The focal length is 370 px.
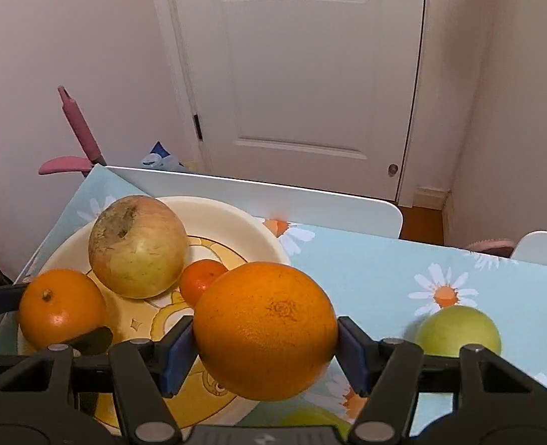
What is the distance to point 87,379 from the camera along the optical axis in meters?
0.08

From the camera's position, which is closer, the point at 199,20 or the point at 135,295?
the point at 135,295

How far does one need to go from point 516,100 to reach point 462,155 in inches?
18.37

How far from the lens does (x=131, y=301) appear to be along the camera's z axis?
261 mm

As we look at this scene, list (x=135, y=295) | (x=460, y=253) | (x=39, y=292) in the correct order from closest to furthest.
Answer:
(x=39, y=292) < (x=135, y=295) < (x=460, y=253)

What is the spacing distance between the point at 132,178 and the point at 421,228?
117.8 cm

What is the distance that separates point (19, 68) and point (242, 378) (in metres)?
0.82

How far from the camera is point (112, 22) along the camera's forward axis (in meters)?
0.86

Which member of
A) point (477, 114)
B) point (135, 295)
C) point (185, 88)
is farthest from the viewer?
point (185, 88)

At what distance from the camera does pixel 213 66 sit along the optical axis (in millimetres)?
1158

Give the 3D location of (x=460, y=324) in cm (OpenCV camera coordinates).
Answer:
(10.7, 5.7, 18.8)

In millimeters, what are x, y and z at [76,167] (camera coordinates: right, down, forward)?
(-280, -81, 478)

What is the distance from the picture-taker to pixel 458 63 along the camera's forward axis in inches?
36.24

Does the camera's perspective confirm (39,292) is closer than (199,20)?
Yes

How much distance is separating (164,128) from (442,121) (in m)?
0.93

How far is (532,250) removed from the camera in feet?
0.84

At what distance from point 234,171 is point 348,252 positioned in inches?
48.74

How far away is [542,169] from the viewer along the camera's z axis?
53.0cm

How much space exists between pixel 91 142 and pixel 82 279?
12.05 inches

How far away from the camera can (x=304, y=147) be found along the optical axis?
1.31 m

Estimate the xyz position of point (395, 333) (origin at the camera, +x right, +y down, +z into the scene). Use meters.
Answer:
(0.084, 0.075, 0.238)

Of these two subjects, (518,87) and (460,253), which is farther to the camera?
(518,87)

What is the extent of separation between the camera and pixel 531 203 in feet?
1.87
